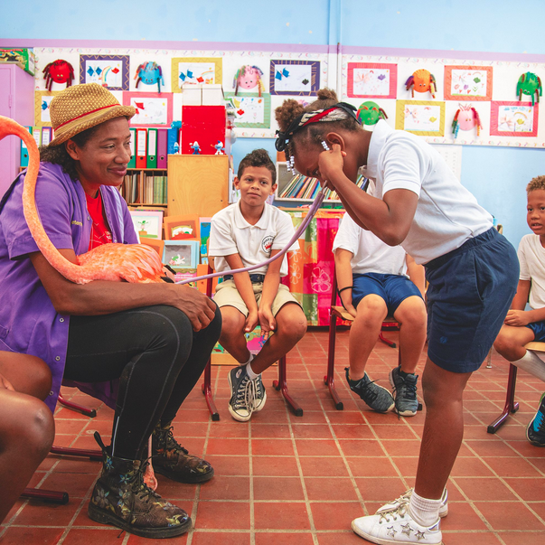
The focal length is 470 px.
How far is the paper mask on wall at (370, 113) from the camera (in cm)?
475.8
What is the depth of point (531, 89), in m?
4.781
